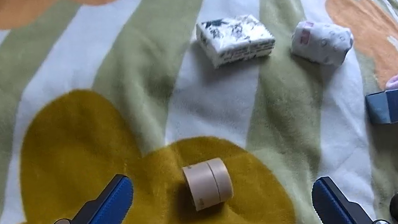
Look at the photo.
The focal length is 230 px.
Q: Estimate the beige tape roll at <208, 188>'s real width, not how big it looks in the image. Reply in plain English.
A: Width-wise, the beige tape roll at <208, 188> comes in at 2.9 cm.
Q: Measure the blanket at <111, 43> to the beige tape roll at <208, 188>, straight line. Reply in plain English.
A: The beige tape roll at <208, 188> lies at a distance from the blanket at <111, 43> of about 15.6 cm.
